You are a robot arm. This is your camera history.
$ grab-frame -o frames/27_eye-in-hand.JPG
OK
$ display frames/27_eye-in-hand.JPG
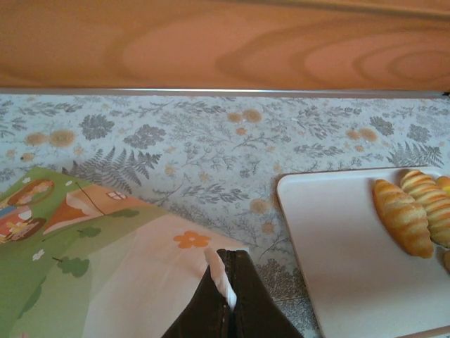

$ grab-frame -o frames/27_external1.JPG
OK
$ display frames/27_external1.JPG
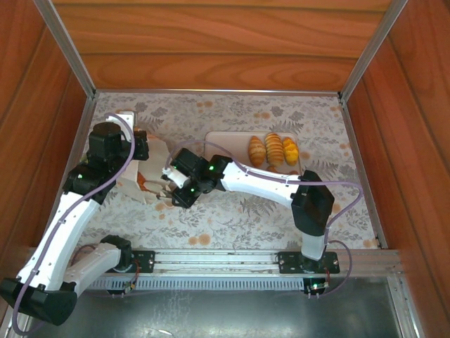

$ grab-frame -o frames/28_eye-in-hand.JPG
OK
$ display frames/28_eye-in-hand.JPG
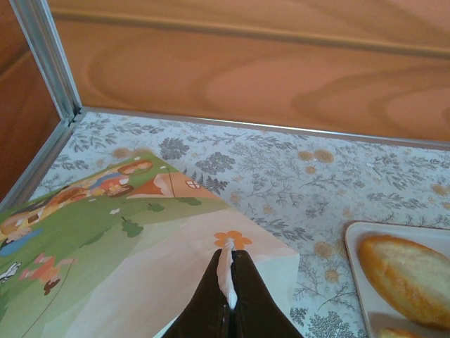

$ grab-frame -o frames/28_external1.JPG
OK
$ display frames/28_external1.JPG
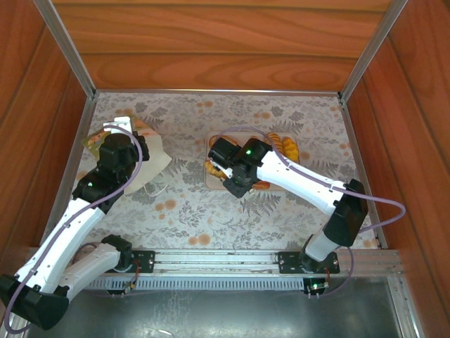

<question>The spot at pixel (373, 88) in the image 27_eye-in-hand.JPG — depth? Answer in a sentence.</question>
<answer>Relative to the camera, the spot at pixel (373, 88) in the image 27_eye-in-hand.JPG sits at a depth of 28.5 inches.</answer>
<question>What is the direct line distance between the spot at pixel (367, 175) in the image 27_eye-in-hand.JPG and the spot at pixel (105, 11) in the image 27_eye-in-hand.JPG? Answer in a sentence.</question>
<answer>Measured point to point, the spot at pixel (367, 175) in the image 27_eye-in-hand.JPG and the spot at pixel (105, 11) in the image 27_eye-in-hand.JPG are 21.8 inches apart.</answer>
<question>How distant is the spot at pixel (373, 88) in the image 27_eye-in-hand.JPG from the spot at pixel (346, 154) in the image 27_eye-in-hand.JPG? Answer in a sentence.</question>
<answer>The segment joining the spot at pixel (346, 154) in the image 27_eye-in-hand.JPG and the spot at pixel (373, 88) in the image 27_eye-in-hand.JPG has a length of 11.6 inches.</answer>
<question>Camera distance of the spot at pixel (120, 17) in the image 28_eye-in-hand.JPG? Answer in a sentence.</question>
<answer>From the lens, the spot at pixel (120, 17) in the image 28_eye-in-hand.JPG is about 19.1 inches away.</answer>
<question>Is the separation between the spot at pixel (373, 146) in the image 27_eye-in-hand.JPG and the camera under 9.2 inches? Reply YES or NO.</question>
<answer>NO</answer>
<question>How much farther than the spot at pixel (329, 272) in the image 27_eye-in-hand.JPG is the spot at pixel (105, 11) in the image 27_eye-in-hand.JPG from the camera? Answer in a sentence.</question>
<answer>The spot at pixel (105, 11) in the image 27_eye-in-hand.JPG is more remote from the camera than the spot at pixel (329, 272) in the image 27_eye-in-hand.JPG by 2.5 inches.</answer>
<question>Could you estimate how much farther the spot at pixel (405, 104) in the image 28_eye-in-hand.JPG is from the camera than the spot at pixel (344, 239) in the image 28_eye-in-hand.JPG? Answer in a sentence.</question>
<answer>Compared with the spot at pixel (344, 239) in the image 28_eye-in-hand.JPG, the spot at pixel (405, 104) in the image 28_eye-in-hand.JPG is farther from the lens by 6.2 inches.</answer>
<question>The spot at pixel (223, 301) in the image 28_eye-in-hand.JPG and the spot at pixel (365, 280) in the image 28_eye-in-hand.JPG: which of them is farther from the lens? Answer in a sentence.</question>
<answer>From the camera's viewpoint, the farther of the spot at pixel (223, 301) in the image 28_eye-in-hand.JPG and the spot at pixel (365, 280) in the image 28_eye-in-hand.JPG is the spot at pixel (365, 280) in the image 28_eye-in-hand.JPG.</answer>
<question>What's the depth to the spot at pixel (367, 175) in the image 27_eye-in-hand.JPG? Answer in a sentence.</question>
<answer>The range from the camera to the spot at pixel (367, 175) in the image 27_eye-in-hand.JPG is 20.5 inches.</answer>
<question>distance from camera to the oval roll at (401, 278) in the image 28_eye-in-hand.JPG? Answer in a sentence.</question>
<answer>The range from the camera to the oval roll at (401, 278) in the image 28_eye-in-hand.JPG is 13.4 inches.</answer>
